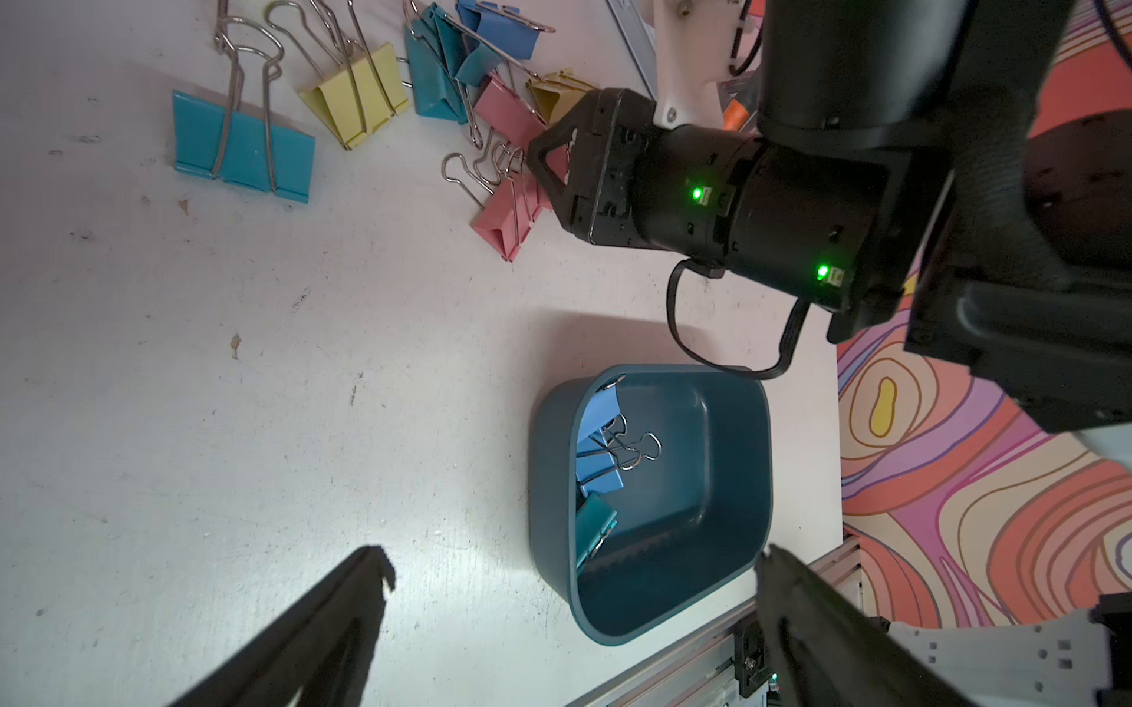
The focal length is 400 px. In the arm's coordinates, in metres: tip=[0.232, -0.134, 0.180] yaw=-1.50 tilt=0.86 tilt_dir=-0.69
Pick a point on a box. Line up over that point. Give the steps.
Box: pixel (704, 489)
Spot straight below the gripper: (383, 469)
Gap right in the image ≈ 0.308 m
Gap up in the image ≈ -0.050 m
Image right, in the arm's axes = (cos(yaw), sin(yaw)) = (cos(-1.50), sin(-1.50)) = (0.071, -0.997)
Image up, in the arm's axes = (-sin(yaw), cos(yaw)) = (0.997, 0.071)
Move = gap right × image right + gap up × image up = 0.308 × (0.071, -0.997) + (-0.050) × (0.997, 0.071) = (-0.028, -0.311) m
New position = tip + move = (0.232, -0.134) + (-0.028, -0.311) = (0.204, -0.445) m
Distance to move = √((-0.028)² + (-0.311)²) = 0.312 m
Lined up to begin with (within 0.02 m)? 0.312 ≥ 0.02, so no
